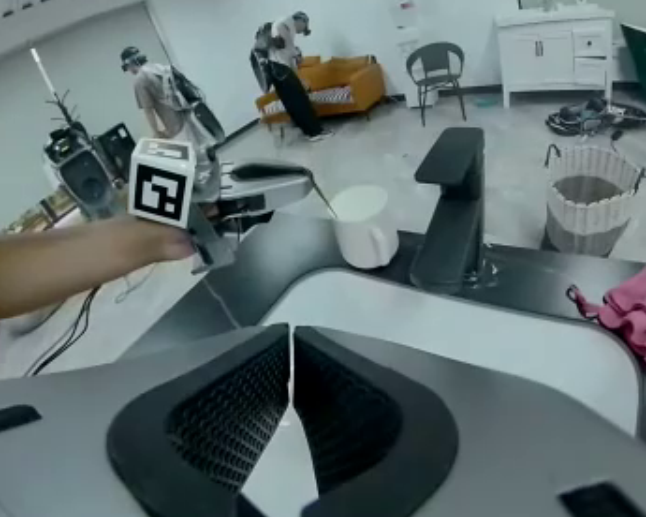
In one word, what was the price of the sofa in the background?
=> Unknowable.
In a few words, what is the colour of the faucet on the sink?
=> Black or dark grey.
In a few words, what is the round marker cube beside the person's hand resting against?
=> The marker is square-sided, not round; a gripper device.
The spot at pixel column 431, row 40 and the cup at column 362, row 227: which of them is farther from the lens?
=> the spot at pixel column 431, row 40
